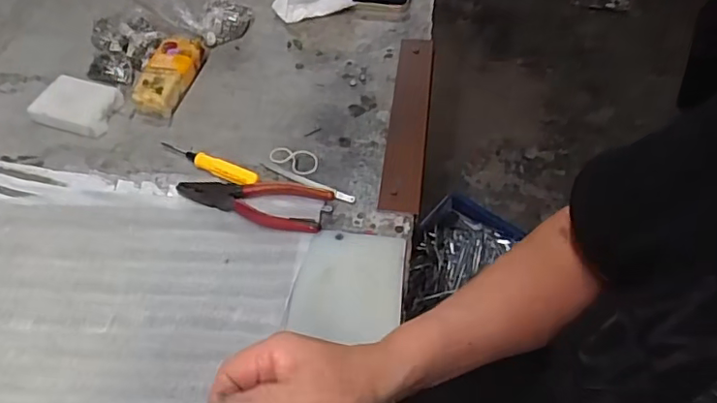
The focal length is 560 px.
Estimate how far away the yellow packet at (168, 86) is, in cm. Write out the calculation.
Opposite edges: (192, 38), (143, 120)
Physical size across the view ~ 10.9 cm
Size in pixels = sqrt((192 - 143)**2 + (120 - 38)**2) = 96 px
Distance = focal length * physical size / size in pixels = 560 * 10.9 / 96 = 63.6 cm
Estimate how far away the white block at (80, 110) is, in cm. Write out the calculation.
Opposite edges: (28, 107), (108, 128)
Physical size across the view ~ 9.1 cm
Size in pixels = sqrt((108 - 28)**2 + (128 - 107)**2) = 83 px
Distance = focal length * physical size / size in pixels = 560 * 9.1 / 83 = 61.4 cm
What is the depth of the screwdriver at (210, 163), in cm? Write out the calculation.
Opposite edges: (161, 144), (257, 182)
Physical size across the view ~ 10.5 cm
Size in pixels = sqrt((257 - 161)**2 + (182 - 144)**2) = 103 px
Distance = focal length * physical size / size in pixels = 560 * 10.5 / 103 = 57.1 cm
